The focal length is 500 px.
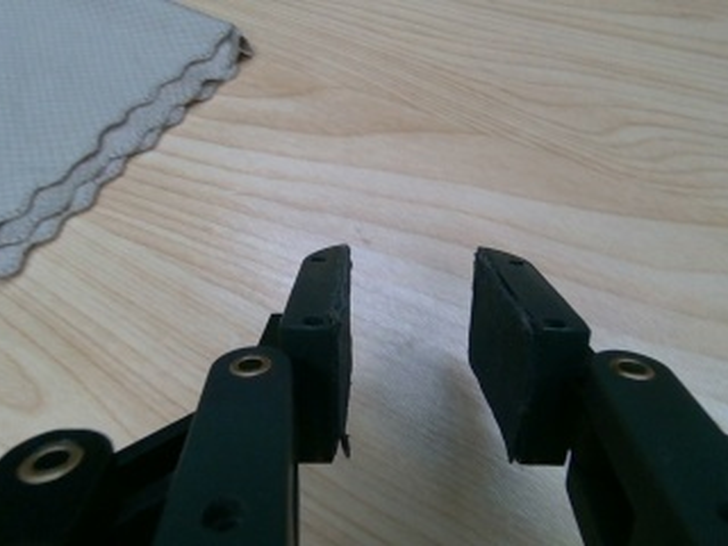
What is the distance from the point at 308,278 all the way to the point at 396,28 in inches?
5.64

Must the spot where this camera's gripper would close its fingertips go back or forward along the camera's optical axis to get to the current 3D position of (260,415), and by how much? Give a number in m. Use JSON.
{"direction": "back", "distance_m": 0.052}

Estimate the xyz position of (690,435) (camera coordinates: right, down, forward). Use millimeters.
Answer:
(38, 19, 56)

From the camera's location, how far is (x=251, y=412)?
2.38 inches

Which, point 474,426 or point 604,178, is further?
point 604,178

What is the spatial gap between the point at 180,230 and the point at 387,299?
6.5 cm

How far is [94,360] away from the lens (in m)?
0.126

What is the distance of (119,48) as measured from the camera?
0.194 m

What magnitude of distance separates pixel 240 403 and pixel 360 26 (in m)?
0.173

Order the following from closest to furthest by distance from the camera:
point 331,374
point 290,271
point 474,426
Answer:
point 331,374
point 474,426
point 290,271

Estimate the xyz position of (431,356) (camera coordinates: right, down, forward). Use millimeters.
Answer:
(16, 20, 121)

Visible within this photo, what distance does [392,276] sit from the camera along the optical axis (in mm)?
133

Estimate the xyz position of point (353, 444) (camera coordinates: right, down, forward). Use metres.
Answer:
(-0.002, 0.039, 0.111)

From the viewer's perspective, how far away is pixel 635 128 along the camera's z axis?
156mm

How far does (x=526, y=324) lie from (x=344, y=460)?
5.8 cm

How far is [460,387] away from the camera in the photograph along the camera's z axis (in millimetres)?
116

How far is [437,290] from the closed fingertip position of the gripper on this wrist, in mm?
20

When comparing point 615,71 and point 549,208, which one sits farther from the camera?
point 615,71

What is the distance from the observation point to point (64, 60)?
0.635 ft

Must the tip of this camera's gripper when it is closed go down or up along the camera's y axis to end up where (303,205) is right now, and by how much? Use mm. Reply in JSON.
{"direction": "up", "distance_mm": 26}

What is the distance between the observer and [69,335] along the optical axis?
0.131 metres

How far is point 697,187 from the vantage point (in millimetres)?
142

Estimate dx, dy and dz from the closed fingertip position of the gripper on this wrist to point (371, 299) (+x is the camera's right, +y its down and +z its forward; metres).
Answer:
(-0.009, 0.000, 0.018)

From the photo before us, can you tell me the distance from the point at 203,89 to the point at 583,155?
0.131m

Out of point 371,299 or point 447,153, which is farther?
point 447,153

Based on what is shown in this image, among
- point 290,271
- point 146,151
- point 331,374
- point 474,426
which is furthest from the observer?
point 146,151
